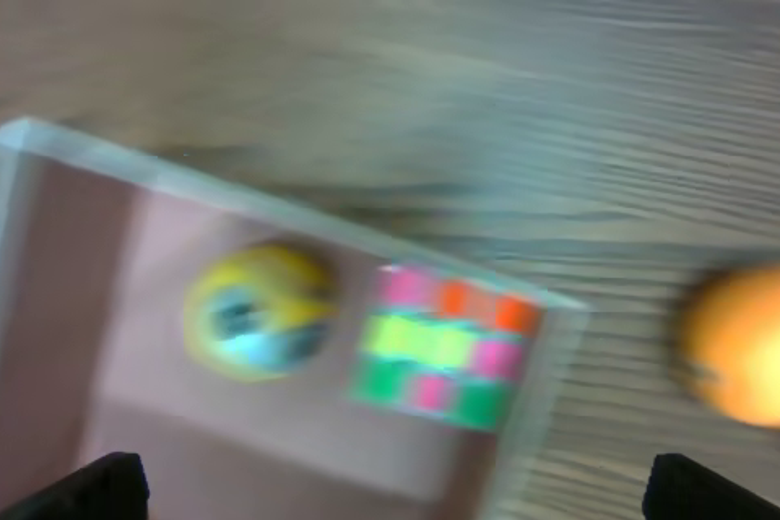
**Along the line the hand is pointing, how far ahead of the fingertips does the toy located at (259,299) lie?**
12.3 cm

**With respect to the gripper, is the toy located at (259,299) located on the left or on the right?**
Left

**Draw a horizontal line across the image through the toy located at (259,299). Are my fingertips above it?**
No

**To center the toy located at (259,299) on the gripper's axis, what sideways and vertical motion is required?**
Left by 5.3 cm and down by 2.2 cm

